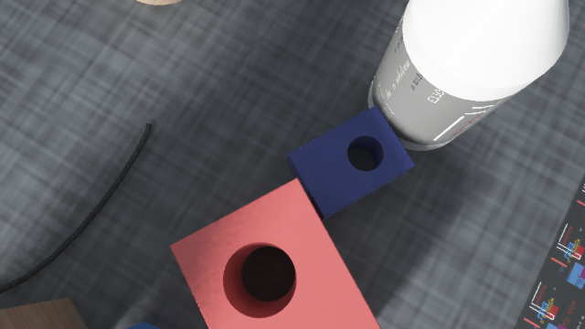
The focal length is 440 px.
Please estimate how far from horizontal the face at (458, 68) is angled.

Approximately 56°.

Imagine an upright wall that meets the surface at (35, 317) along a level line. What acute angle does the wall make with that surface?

Approximately 0°.

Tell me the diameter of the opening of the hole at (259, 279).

Approximately 3.3 cm.

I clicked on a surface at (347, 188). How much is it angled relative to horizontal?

Approximately 0°.

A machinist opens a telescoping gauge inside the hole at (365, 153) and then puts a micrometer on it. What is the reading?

Approximately 2.1 cm.

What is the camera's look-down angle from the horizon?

Approximately 78°.

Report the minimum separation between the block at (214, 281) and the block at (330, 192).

Approximately 0.6 cm.

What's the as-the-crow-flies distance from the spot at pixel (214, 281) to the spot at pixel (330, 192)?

Approximately 8.6 cm.

